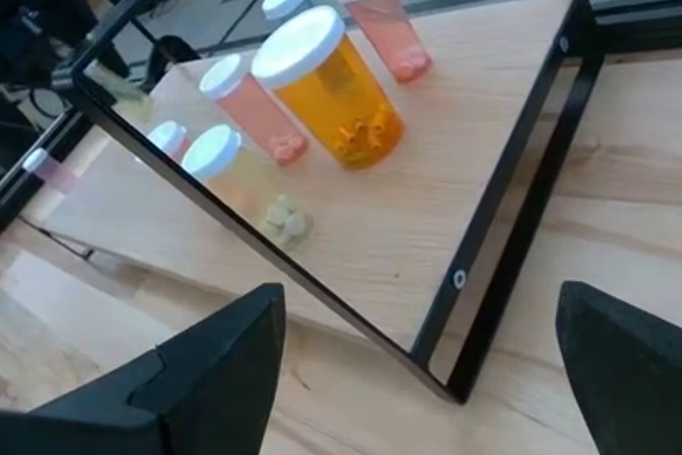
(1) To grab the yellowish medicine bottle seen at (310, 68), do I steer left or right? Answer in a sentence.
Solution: To center on the yellowish medicine bottle seen at (310, 68), the arm must translate left.
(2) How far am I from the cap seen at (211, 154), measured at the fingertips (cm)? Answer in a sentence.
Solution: From the fingertips, the distance to the cap seen at (211, 154) comes to 13.4 cm.
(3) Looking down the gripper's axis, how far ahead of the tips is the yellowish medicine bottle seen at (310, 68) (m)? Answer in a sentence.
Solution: The fingertips would come level with the yellowish medicine bottle seen at (310, 68) after a forward move of 0.129 m.
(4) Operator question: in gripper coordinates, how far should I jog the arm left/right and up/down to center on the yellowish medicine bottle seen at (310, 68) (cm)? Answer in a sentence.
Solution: The alignment correction needed for the yellowish medicine bottle seen at (310, 68) in the end effector's frame is 3.2 cm left and 3.4 cm up.
